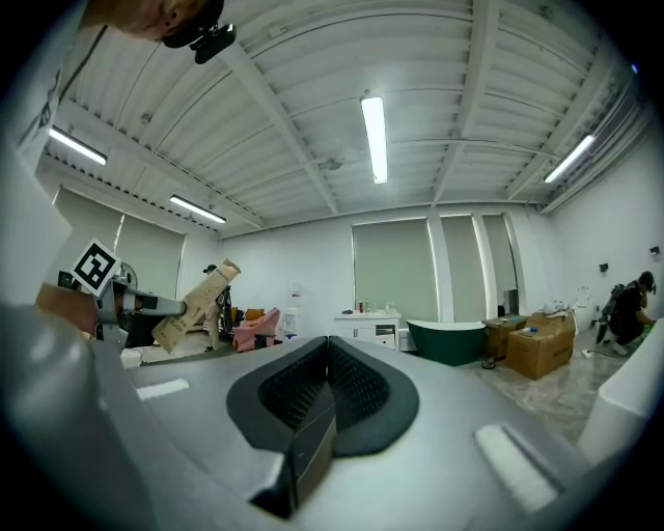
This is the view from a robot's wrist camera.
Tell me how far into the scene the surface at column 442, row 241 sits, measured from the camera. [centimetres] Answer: Close to 249 cm.
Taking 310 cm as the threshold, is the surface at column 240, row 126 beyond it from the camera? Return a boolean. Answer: false
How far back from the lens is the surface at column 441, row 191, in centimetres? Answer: 208 cm, roughly.
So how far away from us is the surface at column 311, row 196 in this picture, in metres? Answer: The camera is 2.71 m from the surface at column 311, row 196.
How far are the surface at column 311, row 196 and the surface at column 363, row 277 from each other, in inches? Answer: Looks like 69 in.
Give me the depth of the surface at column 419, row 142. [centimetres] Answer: It's roughly 129 cm from the lens.
